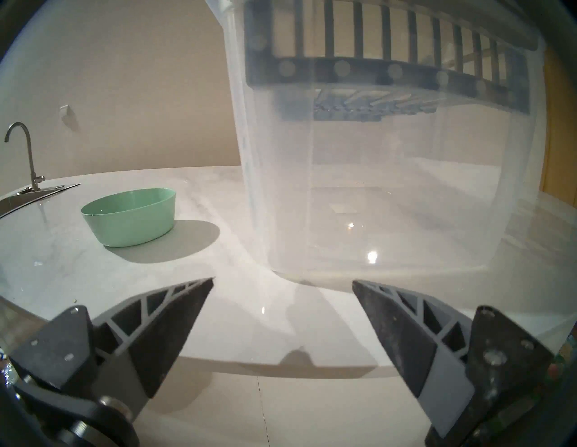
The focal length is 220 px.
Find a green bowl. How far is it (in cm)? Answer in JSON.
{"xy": [130, 217], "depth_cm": 21.8}
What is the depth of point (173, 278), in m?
0.185
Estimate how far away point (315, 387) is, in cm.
10.3
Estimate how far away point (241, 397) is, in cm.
9.9
